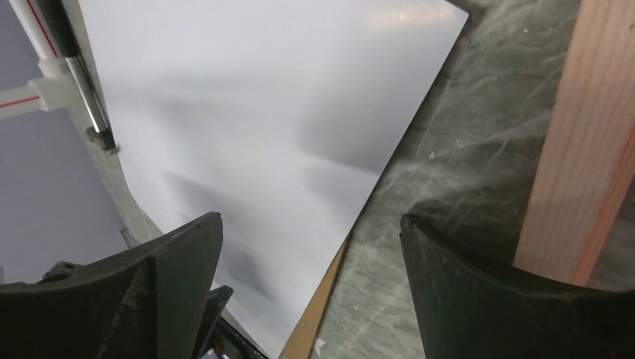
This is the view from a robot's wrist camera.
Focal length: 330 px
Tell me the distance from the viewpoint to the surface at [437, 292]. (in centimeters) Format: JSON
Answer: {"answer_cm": 10.0}
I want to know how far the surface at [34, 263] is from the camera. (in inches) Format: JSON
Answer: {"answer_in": 21.7}
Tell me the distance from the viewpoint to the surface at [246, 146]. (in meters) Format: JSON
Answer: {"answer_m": 0.206}
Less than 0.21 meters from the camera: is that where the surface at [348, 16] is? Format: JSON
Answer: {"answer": true}
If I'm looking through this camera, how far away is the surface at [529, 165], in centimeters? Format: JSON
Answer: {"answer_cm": 10.6}
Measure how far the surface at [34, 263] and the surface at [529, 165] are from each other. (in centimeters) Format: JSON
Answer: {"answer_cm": 73.6}
